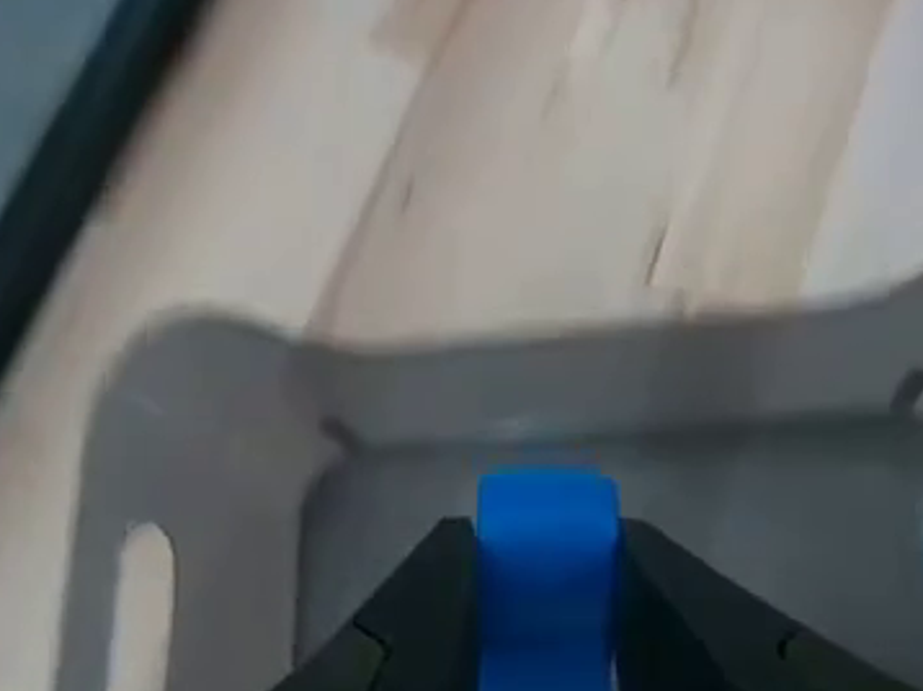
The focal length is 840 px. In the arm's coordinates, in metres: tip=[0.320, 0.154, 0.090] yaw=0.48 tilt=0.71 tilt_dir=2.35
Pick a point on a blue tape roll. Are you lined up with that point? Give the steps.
Blue tape roll: at (547, 509)
Going straight down, the gripper lands at: (559, 555)
Gap right in the picture ~ 0.001 m
Gap up in the picture ~ 0.004 m
Picture right, in the arm's axes = (cos(yaw), sin(yaw)) = (cos(0.48), sin(0.48)) = (0.887, 0.462)
Picture up, in the arm's axes = (-sin(yaw), cos(yaw)) = (-0.462, 0.887)
Move = gap right * picture right + gap up * picture up = 0.001 * (0.887, 0.462) + 0.004 * (-0.462, 0.887) = (-0.001, 0.004) m
Target = tip + move = (0.320, 0.154) + (-0.001, 0.004) = (0.319, 0.158) m
Length of the move = sqrt((-0.001)**2 + 0.004**2) = 0.004 m
Lined up (within 0.02 m)? 0.004 < 0.02, so yes
